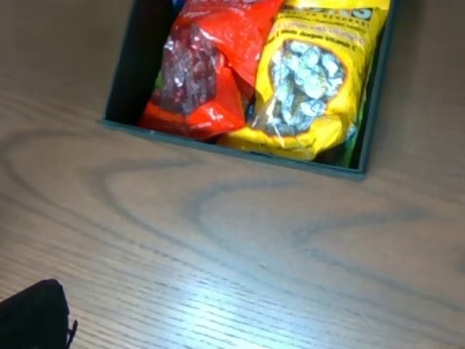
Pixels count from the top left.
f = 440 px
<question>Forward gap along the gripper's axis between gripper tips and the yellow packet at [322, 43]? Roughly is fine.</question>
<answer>About 25 centimetres</answer>
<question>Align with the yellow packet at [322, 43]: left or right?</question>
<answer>Right</answer>
